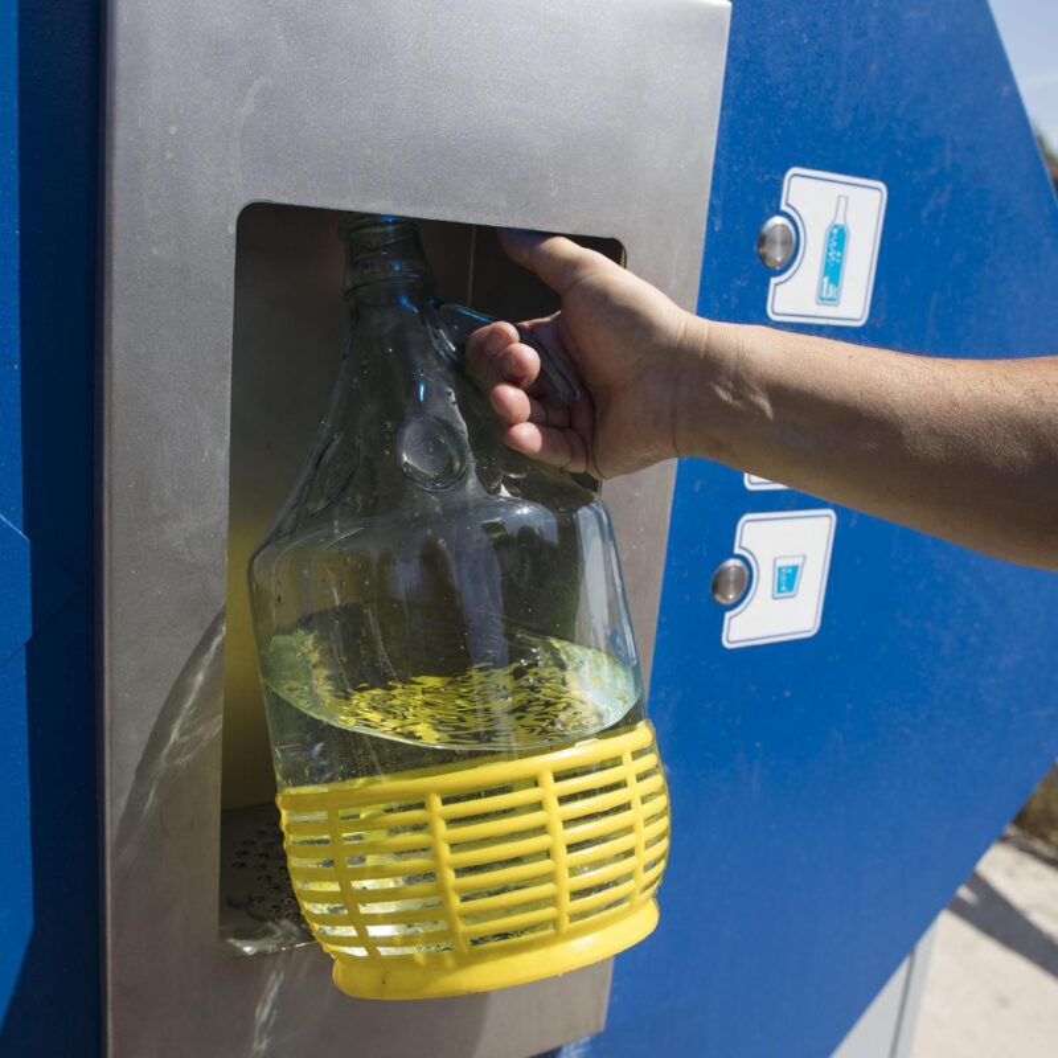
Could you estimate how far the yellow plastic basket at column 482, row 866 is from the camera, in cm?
86.1 centimetres
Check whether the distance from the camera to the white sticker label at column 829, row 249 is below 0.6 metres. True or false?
False
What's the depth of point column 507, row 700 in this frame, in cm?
84.9 centimetres
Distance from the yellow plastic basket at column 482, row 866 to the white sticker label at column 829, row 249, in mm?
441 millimetres
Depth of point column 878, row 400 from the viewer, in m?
0.927 metres
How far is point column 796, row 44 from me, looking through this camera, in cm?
102.5 centimetres
